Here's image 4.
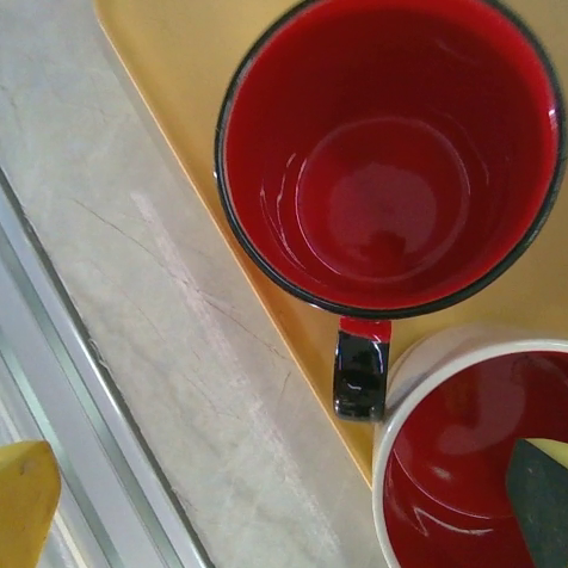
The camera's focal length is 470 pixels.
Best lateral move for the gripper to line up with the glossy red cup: right.
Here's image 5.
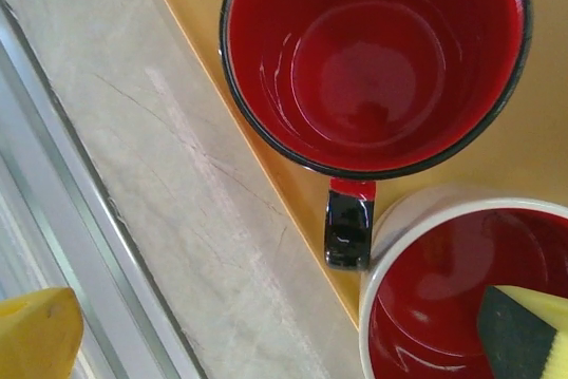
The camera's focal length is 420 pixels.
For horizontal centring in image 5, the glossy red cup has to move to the left.
